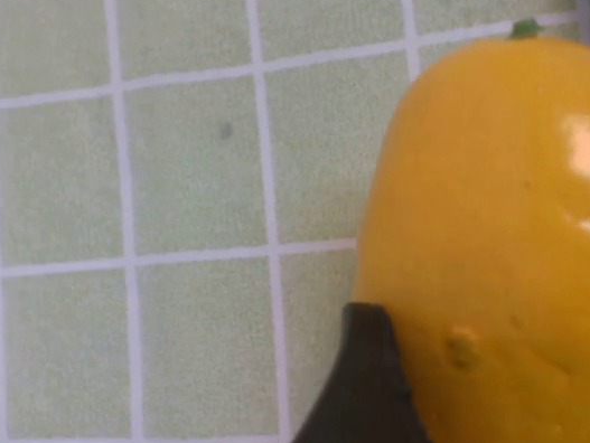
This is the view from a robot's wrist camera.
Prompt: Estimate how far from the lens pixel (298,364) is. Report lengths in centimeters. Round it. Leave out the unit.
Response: 16

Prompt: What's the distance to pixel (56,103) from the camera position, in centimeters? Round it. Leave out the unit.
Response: 18

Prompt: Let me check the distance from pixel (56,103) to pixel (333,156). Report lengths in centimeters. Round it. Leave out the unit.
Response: 8

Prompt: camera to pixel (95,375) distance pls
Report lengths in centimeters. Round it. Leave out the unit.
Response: 18

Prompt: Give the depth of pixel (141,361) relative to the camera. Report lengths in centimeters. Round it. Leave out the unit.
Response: 18

